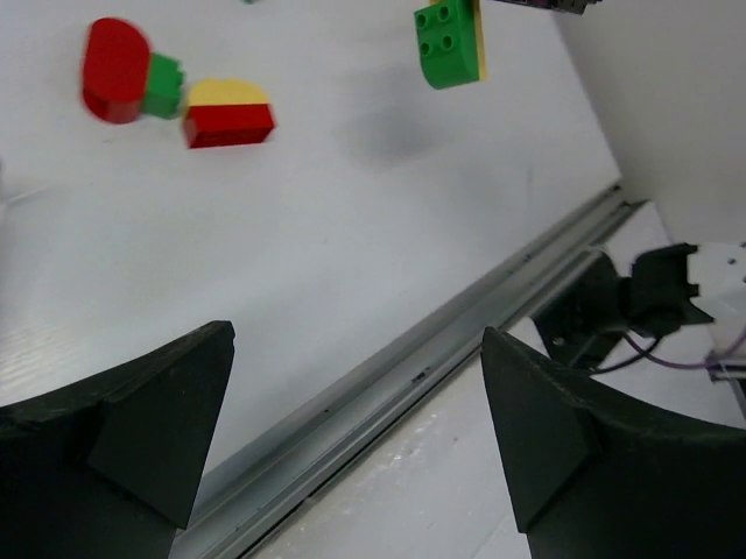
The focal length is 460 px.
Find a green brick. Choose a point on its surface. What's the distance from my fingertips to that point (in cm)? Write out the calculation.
Where the fingertips would meet: at (354, 335), depth ~ 14.9 cm
Green brick: at (447, 23), depth ~ 28.0 cm
Ahead = object depth - fingertip depth = 28.0 - 14.9 = 13.1 cm
Right of the fingertips ~ 5.2 cm
Down from the fingertips ~ -17.7 cm
Total distance = sqrt(ahead**2 + right**2 + down**2) = sqrt(13.1**2 + 5.2**2 + (-17.7)**2) = 22.6 cm
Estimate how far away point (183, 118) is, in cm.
34.6
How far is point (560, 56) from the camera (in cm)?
68.6
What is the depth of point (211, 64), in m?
0.374
